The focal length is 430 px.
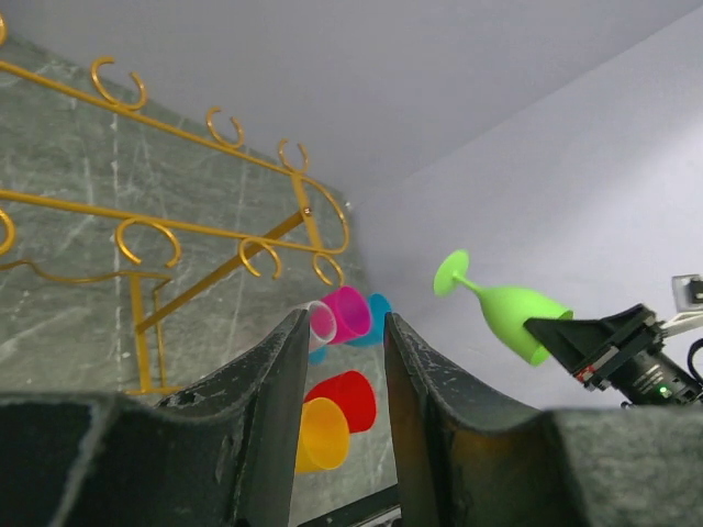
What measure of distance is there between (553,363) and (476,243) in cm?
29.6

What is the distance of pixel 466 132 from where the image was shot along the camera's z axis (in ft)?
3.208

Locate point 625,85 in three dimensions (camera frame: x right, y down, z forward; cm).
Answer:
(53.1, -35.0, 82.0)

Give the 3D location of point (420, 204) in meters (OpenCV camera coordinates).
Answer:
(0.171, -0.152, 1.060)

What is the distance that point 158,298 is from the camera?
1.967ft

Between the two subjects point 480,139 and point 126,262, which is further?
point 480,139

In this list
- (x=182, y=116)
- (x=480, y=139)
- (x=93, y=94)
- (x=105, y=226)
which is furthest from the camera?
(x=480, y=139)

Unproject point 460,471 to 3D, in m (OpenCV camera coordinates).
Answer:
(0.015, 0.028, 0.058)

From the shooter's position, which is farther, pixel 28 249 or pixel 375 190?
pixel 375 190

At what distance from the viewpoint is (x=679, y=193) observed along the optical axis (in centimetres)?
74.2

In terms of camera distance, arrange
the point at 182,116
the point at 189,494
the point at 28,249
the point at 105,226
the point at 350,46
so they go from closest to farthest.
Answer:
the point at 189,494 < the point at 28,249 < the point at 105,226 < the point at 350,46 < the point at 182,116

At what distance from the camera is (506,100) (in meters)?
0.901

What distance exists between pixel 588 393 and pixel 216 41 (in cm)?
86.5

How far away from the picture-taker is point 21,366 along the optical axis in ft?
1.452

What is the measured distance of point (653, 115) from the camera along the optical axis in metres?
0.786

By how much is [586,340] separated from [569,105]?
2.049 feet

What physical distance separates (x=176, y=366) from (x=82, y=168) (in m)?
0.301

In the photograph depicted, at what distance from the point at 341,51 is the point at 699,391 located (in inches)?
26.36

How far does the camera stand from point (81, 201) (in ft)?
1.856

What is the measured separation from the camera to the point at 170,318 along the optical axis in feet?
1.977

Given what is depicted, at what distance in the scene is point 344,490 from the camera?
73.1 cm

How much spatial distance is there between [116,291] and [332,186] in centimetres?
64.8

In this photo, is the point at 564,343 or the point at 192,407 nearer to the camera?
the point at 192,407
